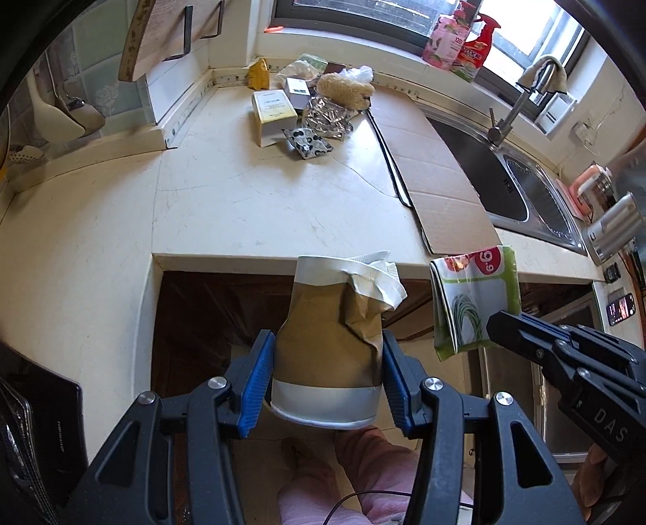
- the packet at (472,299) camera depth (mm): 129
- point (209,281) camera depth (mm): 325
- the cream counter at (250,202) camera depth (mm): 273
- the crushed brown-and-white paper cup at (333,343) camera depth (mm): 105
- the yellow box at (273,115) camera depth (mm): 290
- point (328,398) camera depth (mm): 99
